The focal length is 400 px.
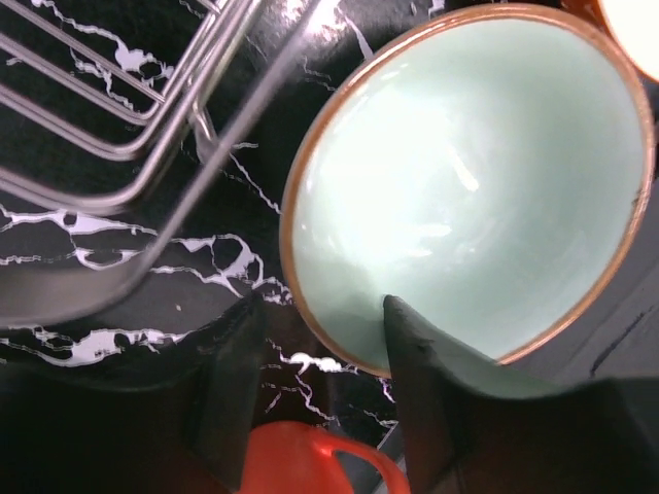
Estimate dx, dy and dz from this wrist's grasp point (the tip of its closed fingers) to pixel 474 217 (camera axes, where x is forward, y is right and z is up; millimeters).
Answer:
(2, 56, 32)

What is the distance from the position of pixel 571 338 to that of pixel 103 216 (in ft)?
0.86

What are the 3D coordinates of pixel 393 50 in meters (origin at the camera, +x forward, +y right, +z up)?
(0.100, 0.016, 0.050)

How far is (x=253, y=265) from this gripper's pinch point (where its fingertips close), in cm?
4.9

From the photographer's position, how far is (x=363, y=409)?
0.778ft

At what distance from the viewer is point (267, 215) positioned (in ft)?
0.57

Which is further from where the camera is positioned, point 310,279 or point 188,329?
point 188,329

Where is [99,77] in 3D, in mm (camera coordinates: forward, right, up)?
(140, -82, 61)

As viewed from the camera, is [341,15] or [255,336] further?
[341,15]

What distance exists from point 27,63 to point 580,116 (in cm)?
18.3

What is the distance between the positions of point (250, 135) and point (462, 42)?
85 mm

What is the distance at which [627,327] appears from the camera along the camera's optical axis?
0.810ft

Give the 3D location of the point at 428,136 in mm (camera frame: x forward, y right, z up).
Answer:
(134, 33, 38)

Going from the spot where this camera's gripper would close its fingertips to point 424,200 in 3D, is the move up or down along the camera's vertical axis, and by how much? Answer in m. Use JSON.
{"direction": "up", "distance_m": 0.038}

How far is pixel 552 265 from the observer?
14.8cm

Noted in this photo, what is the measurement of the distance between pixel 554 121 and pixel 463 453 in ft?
0.37

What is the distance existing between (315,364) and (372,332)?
80 mm

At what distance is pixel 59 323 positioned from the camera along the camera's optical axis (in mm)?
177

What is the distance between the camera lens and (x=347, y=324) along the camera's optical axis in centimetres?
13.9

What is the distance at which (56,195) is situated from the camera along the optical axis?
0.504 ft

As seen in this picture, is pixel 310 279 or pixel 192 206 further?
pixel 192 206

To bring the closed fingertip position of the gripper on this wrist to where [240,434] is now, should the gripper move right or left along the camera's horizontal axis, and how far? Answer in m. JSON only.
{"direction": "left", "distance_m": 0.022}

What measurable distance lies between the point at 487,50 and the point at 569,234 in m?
0.07

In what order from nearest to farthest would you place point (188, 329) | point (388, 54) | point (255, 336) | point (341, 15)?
point (388, 54) < point (255, 336) < point (341, 15) < point (188, 329)

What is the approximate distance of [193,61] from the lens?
143 millimetres

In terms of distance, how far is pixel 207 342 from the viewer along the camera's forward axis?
9.5 cm

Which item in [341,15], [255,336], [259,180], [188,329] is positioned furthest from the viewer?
[188,329]
